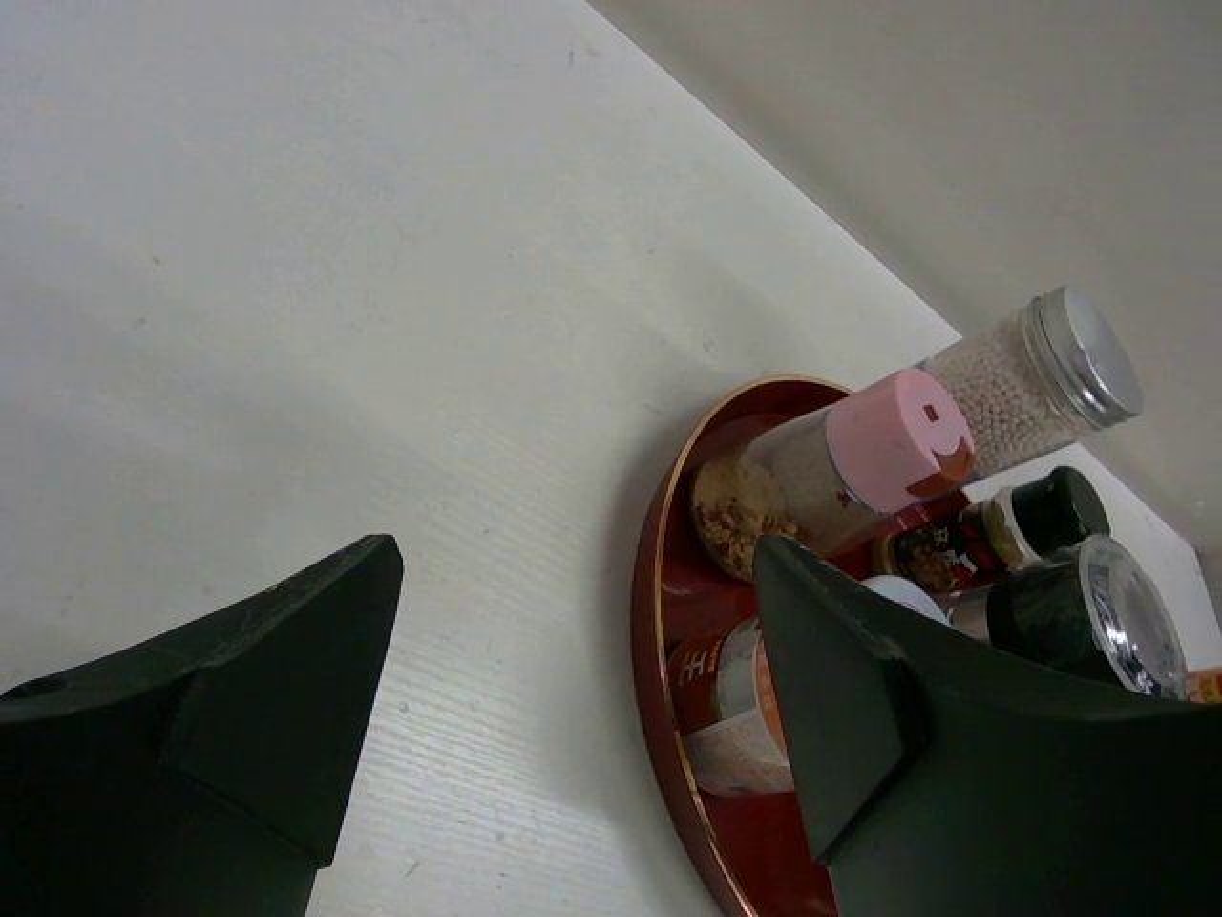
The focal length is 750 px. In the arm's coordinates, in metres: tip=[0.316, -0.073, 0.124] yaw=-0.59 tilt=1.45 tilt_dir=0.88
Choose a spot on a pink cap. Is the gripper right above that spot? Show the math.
Pink cap: at (902, 447)
Where the gripper would land: (361, 676)
Error right in the picture ≈ 0.142 m
Error up in the picture ≈ 0.078 m
Picture right, in the arm's axes = (cos(yaw), sin(yaw)) = (cos(-0.59), sin(-0.59)) = (0.831, -0.556)
Picture up, in the arm's axes = (-sin(yaw), cos(yaw)) = (0.556, 0.831)
Move = error right * picture right + error up * picture up = 0.142 * (0.831, -0.556) + 0.078 * (0.556, 0.831) = (0.161, -0.014) m
Goal = tip + move = (0.316, -0.073) + (0.161, -0.014) = (0.477, -0.087) m
Length of the move = sqrt(0.161^2 + (-0.014)^2) = 0.162 m
Lined up (within 0.02 m)? 0.162 >= 0.02, so no
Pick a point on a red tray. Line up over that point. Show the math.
Red tray: at (745, 841)
Where the gripper would land: (361, 676)
Error right in the picture ≈ 0.157 m
Error up in the picture ≈ -0.040 m
Picture right, in the arm's axes = (cos(yaw), sin(yaw)) = (cos(-0.59), sin(-0.59)) = (0.831, -0.556)
Picture up, in the arm's axes = (-sin(yaw), cos(yaw)) = (0.556, 0.831)
Move = error right * picture right + error up * picture up = 0.157 * (0.831, -0.556) + (-0.040) * (0.556, 0.831) = (0.108, -0.121) m
Goal = tip + move = (0.316, -0.073) + (0.108, -0.121) = (0.424, -0.194) m
Length of the move = sqrt(0.108^2 + (-0.121)^2) = 0.162 m
Already lined up (within 0.02 m)? 0.162 >= 0.02, so no
